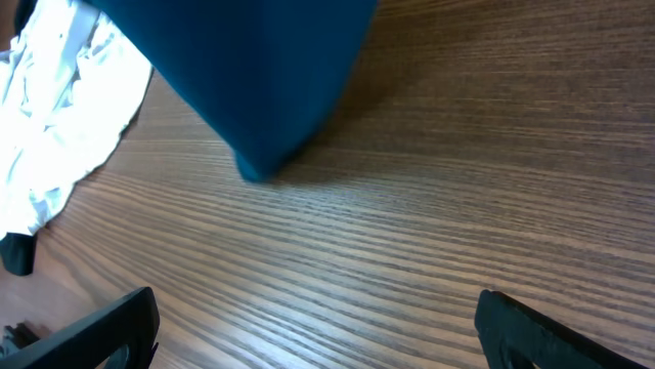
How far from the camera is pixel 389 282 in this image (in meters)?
0.191

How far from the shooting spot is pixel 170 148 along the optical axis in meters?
0.316

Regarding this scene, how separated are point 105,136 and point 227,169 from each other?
0.700ft

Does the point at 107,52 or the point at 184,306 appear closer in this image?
the point at 184,306

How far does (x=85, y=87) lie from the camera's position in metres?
0.426

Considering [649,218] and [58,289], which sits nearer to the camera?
[649,218]

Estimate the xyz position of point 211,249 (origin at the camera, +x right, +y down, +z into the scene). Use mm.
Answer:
(-93, 54, 273)

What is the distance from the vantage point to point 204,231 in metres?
0.280

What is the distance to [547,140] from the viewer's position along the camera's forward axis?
15.6cm

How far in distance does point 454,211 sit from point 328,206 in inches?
3.10

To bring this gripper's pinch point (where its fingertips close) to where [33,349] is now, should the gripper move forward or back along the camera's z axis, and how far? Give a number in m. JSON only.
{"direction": "back", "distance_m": 0.035}

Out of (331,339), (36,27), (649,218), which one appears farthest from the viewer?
(36,27)

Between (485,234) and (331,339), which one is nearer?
(485,234)

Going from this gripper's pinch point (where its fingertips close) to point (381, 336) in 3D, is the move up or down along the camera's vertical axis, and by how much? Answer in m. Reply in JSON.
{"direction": "down", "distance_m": 0.053}

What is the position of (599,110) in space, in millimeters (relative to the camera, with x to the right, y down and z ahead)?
(122, -33, 146)

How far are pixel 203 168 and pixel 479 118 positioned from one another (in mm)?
220

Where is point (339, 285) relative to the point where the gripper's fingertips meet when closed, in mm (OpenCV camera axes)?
(10, 29, 113)

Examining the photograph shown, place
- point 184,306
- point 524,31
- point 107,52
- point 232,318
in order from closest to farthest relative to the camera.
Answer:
point 524,31, point 232,318, point 184,306, point 107,52

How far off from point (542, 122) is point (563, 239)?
55 millimetres

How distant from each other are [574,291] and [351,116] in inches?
5.79

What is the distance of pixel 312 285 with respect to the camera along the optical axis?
0.218 metres

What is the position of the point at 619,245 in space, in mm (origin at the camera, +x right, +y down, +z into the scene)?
(125, 26, 139)

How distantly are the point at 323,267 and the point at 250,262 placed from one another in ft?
0.214

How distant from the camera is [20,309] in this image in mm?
477

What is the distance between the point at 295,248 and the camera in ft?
0.749

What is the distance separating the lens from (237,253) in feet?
0.842

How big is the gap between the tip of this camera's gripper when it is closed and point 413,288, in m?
0.104
